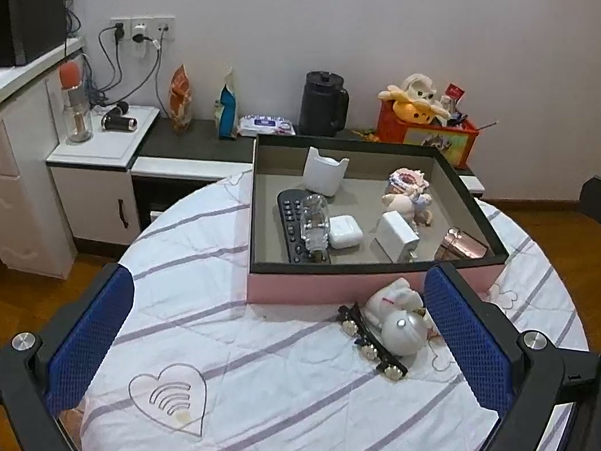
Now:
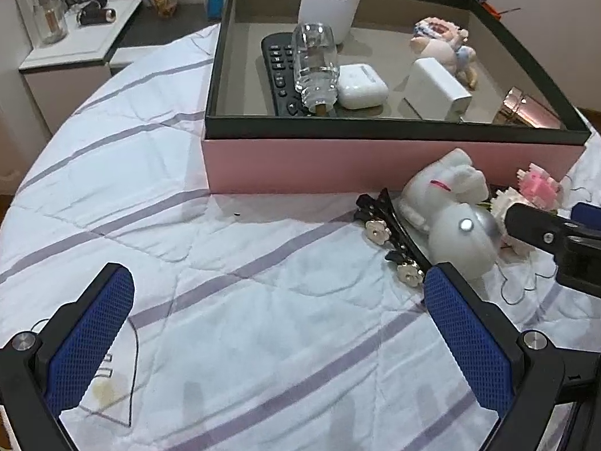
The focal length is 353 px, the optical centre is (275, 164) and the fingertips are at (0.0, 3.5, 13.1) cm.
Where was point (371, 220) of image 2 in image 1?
[346, 321]
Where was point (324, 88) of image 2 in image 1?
[320, 240]
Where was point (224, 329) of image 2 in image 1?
[258, 381]
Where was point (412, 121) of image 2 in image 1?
[374, 264]
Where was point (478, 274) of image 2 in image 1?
[413, 351]
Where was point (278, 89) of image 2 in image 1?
[289, 236]
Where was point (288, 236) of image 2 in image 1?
[295, 330]
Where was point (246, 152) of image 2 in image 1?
[271, 281]
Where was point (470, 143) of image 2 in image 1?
[412, 273]
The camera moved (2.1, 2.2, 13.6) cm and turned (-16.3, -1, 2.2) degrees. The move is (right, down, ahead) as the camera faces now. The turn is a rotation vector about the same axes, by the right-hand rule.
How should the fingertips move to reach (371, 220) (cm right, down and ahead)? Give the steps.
In image 1: (346, 321)
Lens distortion: too large to triangulate
Depth by eye ≈ 19.4 cm
Right of the camera ≈ 5.5 cm
Down from the camera ≈ 3.2 cm
Offset = (right, down, depth) - fingertips = (5.5, 3.2, 19.4) - (0.0, 3.5, 13.1) = (5.5, -0.3, 6.3) cm
Between the fingers? no
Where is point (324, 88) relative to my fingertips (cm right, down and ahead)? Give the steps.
In image 1: (320, 240)
Lens distortion: too large to triangulate
Depth by eye ≈ 22.3 cm
Right of the camera = (x - centre x) × depth / focal length = (324 - 275) × 22.3 / 353 = 3.1 cm
Down from the camera = (y - centre y) × depth / focal length = (88 - 164) × 22.3 / 353 = -4.8 cm
Offset = (right, down, depth) - fingertips = (3.1, -4.8, 22.3) - (0.0, 3.5, 13.1) = (3.1, -8.3, 9.2) cm
Between the fingers? no
